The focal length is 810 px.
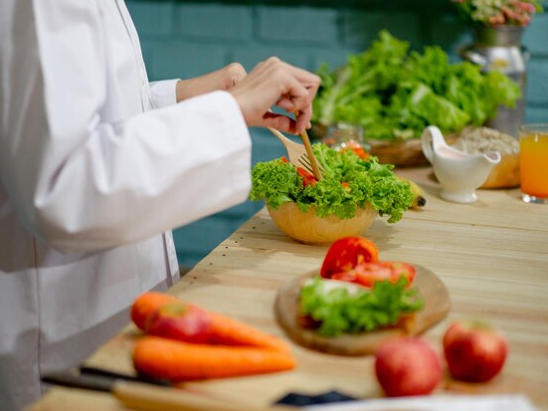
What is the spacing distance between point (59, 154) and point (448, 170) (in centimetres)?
101

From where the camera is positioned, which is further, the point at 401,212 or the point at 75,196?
the point at 401,212

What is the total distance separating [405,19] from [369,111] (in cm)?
59

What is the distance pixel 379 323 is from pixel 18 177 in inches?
21.0

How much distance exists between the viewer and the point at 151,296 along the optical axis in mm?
1133

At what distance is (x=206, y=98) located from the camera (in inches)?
47.6

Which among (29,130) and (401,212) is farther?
(401,212)

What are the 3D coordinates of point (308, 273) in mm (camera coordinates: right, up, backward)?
(56, -109, -1305)

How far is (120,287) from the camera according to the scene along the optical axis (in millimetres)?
1441

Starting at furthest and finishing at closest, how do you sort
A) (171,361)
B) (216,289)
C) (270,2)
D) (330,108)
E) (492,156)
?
1. (270,2)
2. (330,108)
3. (492,156)
4. (216,289)
5. (171,361)

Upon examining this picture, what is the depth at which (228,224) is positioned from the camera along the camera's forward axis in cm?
297

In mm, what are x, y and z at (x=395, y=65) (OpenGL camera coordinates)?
(356, 412, -2379)

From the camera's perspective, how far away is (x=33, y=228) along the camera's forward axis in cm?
115

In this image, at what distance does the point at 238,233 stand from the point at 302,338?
1.81ft

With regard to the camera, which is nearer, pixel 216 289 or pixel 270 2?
pixel 216 289

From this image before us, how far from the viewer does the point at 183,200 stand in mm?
1168

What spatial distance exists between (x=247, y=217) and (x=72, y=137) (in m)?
1.89

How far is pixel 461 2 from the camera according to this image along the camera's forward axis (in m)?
2.33

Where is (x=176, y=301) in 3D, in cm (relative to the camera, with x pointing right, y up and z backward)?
(-13, -13, -110)

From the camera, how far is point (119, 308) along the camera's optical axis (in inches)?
57.4

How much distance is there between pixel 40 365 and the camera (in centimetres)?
140

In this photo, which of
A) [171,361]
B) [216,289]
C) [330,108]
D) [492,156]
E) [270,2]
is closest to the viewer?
[171,361]

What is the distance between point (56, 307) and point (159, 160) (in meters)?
0.43
